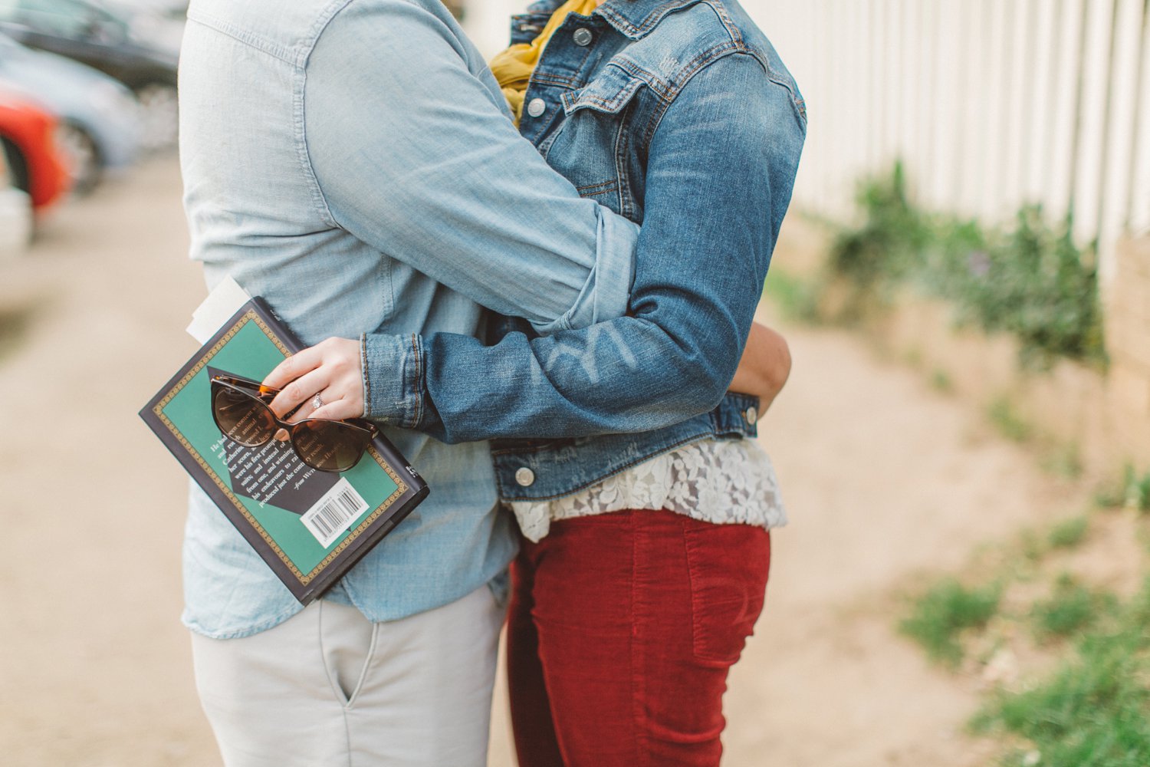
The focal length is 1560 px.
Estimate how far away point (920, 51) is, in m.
3.81
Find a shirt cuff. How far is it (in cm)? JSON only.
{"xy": [602, 278], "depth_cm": 126.8}
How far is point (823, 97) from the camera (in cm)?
449.9
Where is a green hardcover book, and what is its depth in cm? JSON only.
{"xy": [274, 472], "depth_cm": 131.4}
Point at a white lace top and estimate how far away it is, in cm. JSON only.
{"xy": [676, 490], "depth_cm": 138.7}
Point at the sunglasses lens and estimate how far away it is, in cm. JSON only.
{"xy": [329, 444], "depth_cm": 130.3}
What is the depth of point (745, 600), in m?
1.43
